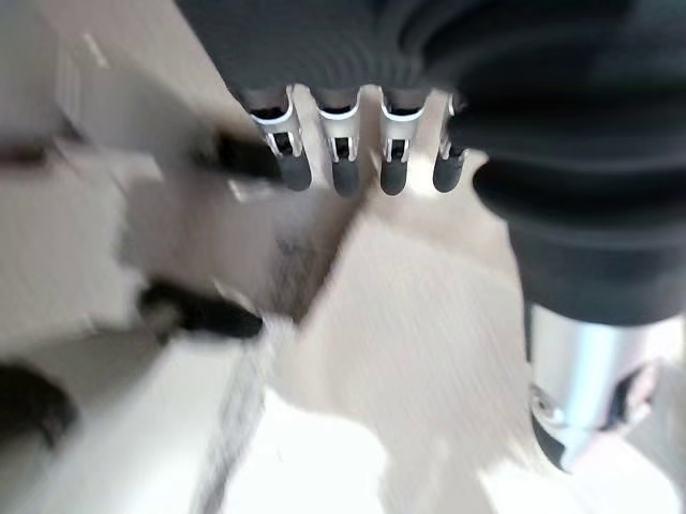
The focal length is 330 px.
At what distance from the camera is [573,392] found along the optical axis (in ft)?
0.483

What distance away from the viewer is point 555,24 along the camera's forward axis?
5.1 cm

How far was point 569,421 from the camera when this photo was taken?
159 millimetres

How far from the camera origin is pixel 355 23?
2.53 inches

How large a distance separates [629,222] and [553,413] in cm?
13.0

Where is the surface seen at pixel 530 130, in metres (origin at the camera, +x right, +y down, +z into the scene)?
(0.033, -0.027, 0.063)

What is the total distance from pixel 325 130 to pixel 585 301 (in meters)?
0.107

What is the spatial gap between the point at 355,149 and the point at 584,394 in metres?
0.144

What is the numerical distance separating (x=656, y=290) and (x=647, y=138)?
0.044 metres

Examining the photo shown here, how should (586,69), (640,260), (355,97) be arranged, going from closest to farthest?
(586,69) < (640,260) < (355,97)

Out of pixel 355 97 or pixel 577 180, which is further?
pixel 355 97

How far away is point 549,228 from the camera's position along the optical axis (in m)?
0.076

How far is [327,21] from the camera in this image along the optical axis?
0.215 feet

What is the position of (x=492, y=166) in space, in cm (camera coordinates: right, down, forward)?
(3.4, -2.6, 8.0)

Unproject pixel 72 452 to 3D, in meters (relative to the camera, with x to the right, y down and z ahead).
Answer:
(-0.171, 0.108, 0.205)

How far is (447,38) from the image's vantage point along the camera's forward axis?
0.061m

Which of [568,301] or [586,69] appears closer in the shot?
[586,69]

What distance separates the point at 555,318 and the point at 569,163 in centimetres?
8.0

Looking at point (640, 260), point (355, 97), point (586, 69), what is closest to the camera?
point (586, 69)

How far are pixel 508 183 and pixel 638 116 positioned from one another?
0.087 ft

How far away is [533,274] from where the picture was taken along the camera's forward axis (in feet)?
0.318

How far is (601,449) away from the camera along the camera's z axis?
0.161 meters

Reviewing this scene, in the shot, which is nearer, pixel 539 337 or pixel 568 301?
pixel 568 301
